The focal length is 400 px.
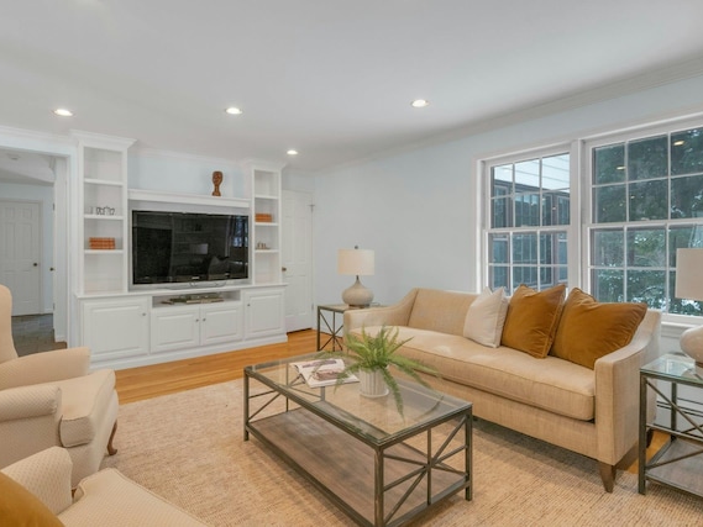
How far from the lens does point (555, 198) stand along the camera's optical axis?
3.37m

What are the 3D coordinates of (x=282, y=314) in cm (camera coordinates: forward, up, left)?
(517, -66, 90)

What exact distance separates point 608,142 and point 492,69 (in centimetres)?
117

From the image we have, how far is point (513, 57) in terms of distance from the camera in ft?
8.05

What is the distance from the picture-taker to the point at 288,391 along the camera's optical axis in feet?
7.00

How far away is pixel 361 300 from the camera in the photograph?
167 inches

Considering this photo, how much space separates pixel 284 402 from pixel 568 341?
201cm

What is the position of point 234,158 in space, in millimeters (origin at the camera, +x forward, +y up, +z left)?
(4979, 1321, 1479)

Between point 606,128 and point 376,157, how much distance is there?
7.94 ft

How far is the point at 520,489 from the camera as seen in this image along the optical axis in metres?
1.99

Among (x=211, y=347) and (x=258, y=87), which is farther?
(x=211, y=347)

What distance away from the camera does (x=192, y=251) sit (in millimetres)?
4632

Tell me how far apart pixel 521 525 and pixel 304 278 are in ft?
14.8

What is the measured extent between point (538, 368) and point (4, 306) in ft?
10.0

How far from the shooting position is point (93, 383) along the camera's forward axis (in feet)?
6.97

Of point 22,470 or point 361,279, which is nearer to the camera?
point 22,470

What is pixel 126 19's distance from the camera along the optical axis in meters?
2.02

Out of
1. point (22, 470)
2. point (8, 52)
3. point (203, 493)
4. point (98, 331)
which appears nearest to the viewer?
point (22, 470)

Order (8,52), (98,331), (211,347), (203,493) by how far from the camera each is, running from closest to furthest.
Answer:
(203,493), (8,52), (98,331), (211,347)

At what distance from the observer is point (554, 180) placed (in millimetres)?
3374

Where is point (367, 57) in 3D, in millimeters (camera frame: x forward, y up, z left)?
(2434, 1261, -97)

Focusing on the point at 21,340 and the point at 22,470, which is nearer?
the point at 22,470

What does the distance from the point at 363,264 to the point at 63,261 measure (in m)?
3.93
